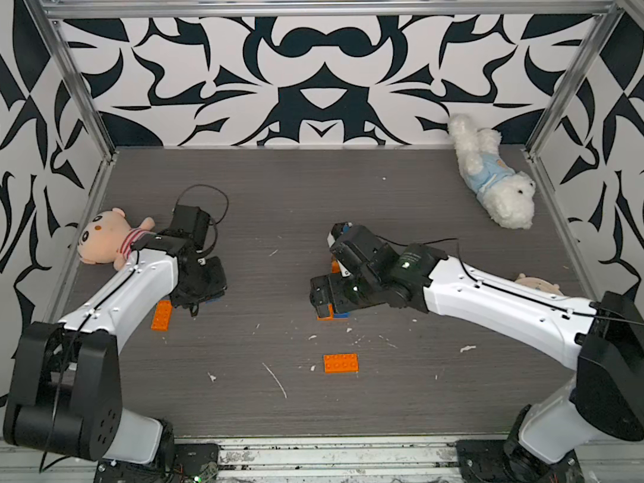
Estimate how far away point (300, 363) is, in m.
0.866
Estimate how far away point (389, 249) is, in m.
0.652
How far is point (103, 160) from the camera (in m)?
1.273
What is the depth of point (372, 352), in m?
0.885
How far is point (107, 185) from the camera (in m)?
1.185
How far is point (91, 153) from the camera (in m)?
1.238
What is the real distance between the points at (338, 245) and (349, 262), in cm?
3.1
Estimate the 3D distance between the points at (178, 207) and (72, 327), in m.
0.298
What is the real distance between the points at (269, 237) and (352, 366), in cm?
34.4
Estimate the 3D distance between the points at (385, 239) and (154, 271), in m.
0.392
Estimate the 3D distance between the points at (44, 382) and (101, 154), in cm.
88.8
